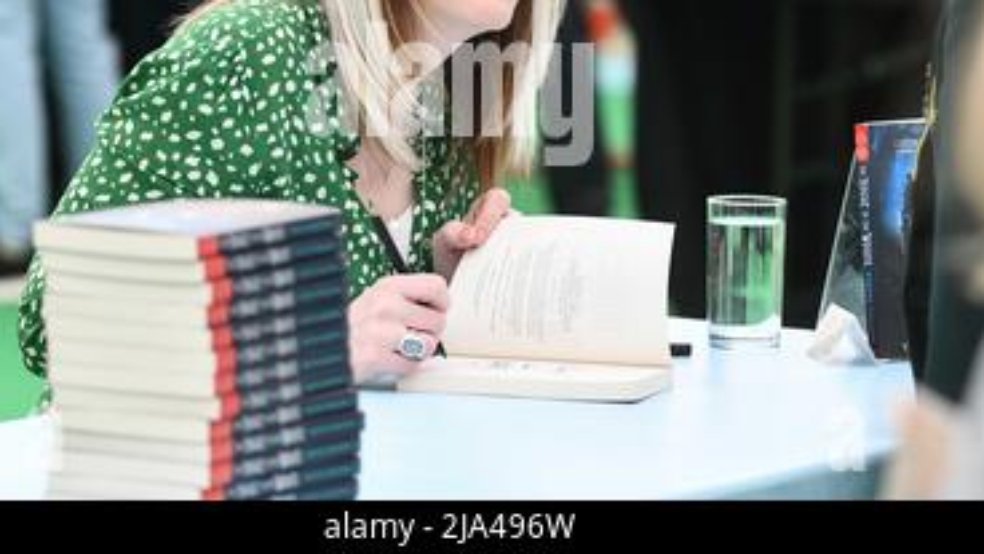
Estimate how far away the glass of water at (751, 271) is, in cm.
494.6
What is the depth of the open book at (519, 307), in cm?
454.6
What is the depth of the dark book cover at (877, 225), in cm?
474.0
